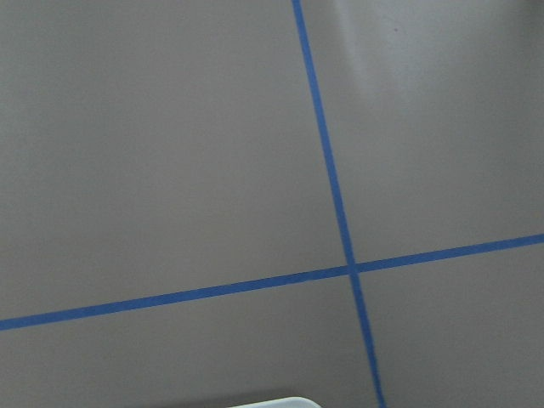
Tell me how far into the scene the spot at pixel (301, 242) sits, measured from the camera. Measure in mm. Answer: About 429 millimeters.
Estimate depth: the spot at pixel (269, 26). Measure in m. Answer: Looks like 0.485 meters.
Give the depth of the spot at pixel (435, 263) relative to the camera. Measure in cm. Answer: Around 43.4 centimeters.
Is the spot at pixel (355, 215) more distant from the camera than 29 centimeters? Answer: Yes
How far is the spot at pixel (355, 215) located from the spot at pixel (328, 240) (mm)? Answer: Close to 43 millimeters.
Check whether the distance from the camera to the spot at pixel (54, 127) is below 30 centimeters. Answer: No
